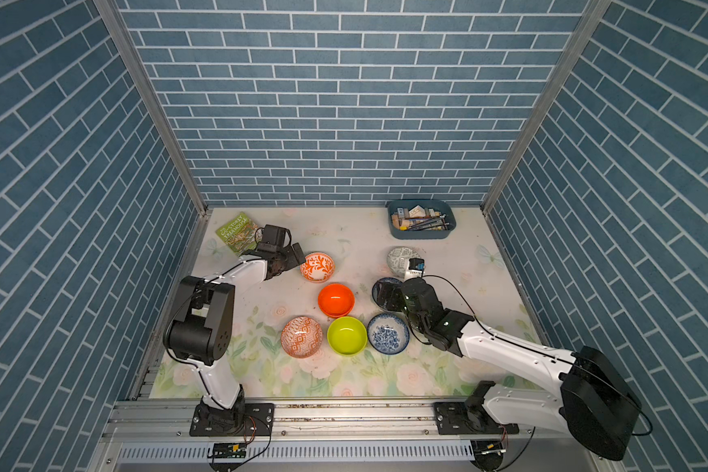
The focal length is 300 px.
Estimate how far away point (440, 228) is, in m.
1.141
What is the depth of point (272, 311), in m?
0.944
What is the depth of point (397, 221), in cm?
115.3
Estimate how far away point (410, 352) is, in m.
0.865
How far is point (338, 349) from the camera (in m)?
0.834
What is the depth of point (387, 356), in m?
0.854
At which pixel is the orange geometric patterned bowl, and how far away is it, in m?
(302, 337), 0.879 m
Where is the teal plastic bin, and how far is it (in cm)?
(410, 219), 116.3 cm
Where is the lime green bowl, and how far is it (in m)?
(347, 335), 0.884 m
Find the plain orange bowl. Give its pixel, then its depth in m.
(336, 300), 0.931 m
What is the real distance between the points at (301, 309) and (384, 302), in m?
0.292
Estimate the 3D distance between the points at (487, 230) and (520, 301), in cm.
30.7
